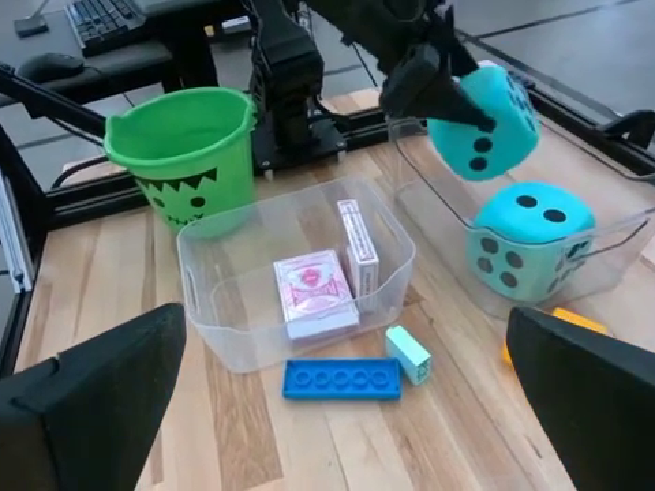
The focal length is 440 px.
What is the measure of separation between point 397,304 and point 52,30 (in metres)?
1.147

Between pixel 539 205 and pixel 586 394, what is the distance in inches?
13.90

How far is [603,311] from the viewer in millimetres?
415

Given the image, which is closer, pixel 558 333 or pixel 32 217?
pixel 558 333

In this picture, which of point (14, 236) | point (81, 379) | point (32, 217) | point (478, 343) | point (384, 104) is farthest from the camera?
point (32, 217)

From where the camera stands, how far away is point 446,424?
1.149ft

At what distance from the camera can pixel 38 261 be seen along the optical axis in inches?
21.07

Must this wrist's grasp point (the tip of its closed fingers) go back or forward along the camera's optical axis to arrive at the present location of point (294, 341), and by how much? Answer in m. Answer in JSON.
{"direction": "forward", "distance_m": 0.279}

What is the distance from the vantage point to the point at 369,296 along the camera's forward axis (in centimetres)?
38.7

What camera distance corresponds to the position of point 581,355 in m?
0.084

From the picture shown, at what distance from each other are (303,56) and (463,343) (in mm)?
373

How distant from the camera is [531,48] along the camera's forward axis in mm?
3068

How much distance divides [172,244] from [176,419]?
0.234 m

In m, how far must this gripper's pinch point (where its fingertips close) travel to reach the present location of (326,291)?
0.322

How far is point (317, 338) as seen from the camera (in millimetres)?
399

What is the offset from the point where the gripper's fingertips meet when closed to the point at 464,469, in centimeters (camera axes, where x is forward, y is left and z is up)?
(21.6, -9.4, -14.5)

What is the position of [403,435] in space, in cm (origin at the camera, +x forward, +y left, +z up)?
(34.7, -5.9, -14.8)

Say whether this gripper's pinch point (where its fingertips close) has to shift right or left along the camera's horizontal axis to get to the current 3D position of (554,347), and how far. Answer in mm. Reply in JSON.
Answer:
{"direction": "right", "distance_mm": 41}

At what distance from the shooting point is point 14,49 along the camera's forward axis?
38.76 inches

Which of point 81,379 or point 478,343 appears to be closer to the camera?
point 81,379

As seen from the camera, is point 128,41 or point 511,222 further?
point 128,41

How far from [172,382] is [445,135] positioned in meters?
0.401

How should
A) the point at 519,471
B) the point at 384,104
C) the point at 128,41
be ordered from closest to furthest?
the point at 519,471 → the point at 384,104 → the point at 128,41

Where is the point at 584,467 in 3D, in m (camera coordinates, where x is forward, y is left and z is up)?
(0.084, -0.048, -0.041)

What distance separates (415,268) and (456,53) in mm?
221

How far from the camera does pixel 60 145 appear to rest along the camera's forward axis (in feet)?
8.293

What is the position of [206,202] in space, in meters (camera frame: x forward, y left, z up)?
(0.482, 0.133, 0.047)
